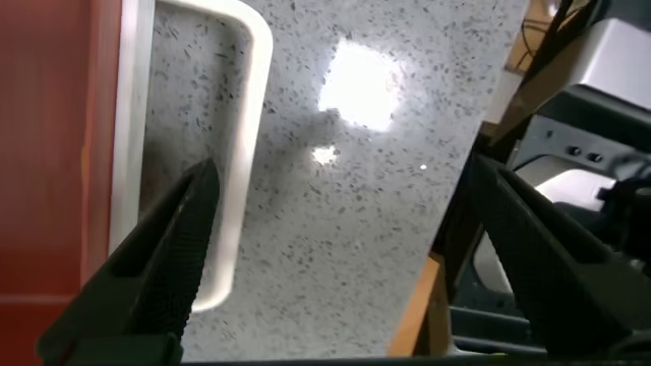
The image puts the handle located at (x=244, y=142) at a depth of 0.15 metres.
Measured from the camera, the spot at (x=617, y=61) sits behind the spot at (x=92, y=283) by 0.18 metres.
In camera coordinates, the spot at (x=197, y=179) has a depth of 0.10 metres.
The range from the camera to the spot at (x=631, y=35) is 0.25 metres.
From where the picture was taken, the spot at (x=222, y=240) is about 0.16 metres away.
